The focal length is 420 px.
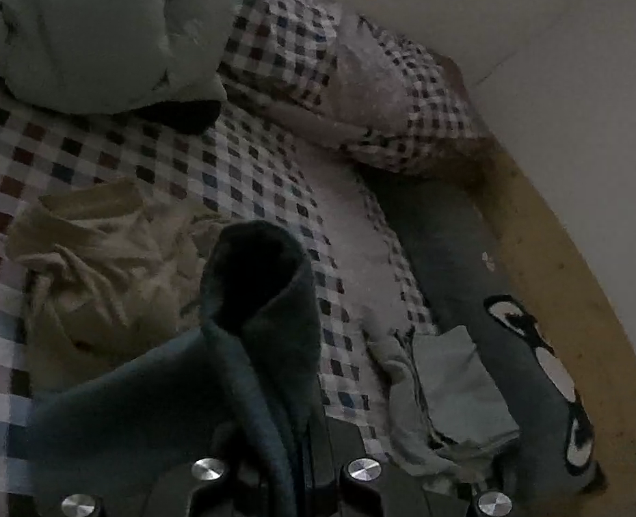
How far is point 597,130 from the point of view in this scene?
112.7 cm

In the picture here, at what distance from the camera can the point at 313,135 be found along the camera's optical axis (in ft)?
3.072

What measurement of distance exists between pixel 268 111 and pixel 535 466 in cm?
87.5

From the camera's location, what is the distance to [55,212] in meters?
0.284

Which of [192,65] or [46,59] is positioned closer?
[46,59]

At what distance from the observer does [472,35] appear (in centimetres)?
134.4

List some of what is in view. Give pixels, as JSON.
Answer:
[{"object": "teal garment", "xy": [261, 323]}]

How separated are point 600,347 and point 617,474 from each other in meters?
0.341

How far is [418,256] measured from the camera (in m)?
1.043

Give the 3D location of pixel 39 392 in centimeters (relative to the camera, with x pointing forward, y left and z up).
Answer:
(23.9, 19.5, -9.3)

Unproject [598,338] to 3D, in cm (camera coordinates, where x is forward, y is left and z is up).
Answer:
(93.2, -75.4, -19.9)

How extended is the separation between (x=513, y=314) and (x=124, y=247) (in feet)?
2.875

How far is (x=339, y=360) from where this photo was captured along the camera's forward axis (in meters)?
0.581

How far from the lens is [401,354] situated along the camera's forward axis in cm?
60.7

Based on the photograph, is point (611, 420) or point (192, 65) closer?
point (192, 65)

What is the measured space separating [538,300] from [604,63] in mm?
925

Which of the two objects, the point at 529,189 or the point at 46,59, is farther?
the point at 529,189

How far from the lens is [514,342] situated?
0.834 m
